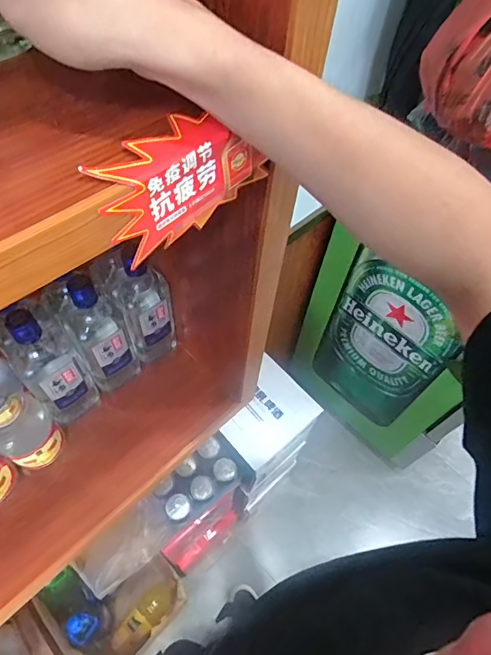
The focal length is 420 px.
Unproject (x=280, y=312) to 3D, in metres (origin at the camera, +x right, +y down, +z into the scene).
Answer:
(0.131, -0.056, 1.548)

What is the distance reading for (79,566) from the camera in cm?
91.6

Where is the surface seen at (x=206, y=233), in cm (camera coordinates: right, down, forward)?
(-4.9, -11.8, 52.8)

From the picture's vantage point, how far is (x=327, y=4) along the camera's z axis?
233 mm

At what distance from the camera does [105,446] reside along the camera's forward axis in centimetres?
64.5

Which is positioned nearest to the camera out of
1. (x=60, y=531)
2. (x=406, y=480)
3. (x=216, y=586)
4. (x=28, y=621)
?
(x=60, y=531)

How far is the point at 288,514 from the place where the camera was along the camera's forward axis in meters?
1.60

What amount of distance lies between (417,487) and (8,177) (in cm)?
173.4

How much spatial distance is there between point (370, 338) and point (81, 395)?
3.036ft

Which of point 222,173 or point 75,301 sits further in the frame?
point 75,301

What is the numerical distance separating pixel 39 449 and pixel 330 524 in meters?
1.34

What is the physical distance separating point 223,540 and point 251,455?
665mm

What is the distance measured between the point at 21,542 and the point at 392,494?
1419 millimetres

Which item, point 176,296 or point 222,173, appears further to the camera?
point 176,296

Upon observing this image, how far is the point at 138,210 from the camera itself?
23.3 cm

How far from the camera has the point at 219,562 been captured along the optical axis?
4.865ft

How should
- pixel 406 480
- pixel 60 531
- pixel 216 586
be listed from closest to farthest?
pixel 60 531
pixel 216 586
pixel 406 480

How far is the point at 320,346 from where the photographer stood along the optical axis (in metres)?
1.54

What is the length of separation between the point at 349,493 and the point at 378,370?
1.943 feet

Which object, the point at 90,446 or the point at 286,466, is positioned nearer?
the point at 90,446

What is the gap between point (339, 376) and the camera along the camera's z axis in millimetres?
1549

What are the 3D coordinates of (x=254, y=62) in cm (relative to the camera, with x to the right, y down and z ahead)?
(0.5, -13.0, 20.7)

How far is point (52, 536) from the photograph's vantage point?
0.58 m
